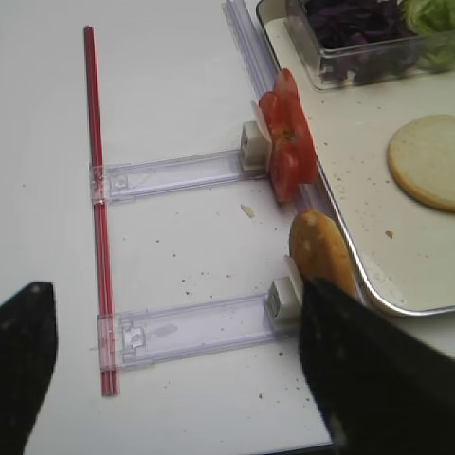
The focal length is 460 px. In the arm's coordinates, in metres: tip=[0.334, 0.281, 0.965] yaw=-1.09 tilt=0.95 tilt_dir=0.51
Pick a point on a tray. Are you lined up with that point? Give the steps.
Tray: pixel (419, 272)
Where the gripper would land if it went straight down: (185, 430)
Offset right in the picture: about 0.173 m
Offset up in the picture: about 0.103 m
Picture right, in the arm's axes = (cos(yaw), sin(yaw)) = (cos(-1.09), sin(-1.09)) = (0.462, -0.887)
Picture up, in the arm's axes = (-sin(yaw), cos(yaw)) = (0.887, 0.462)
Move = offset right * picture right + offset up * picture up = 0.173 * (0.462, -0.887) + 0.103 * (0.887, 0.462) = (0.171, -0.106) m
New position = tip + move = (0.334, 0.281) + (0.171, -0.106) = (0.505, 0.175) m
Length of the move = sqrt(0.171^2 + (-0.106)^2) = 0.201 m
Lined up (within 0.02 m)? 0.201 >= 0.02, so no
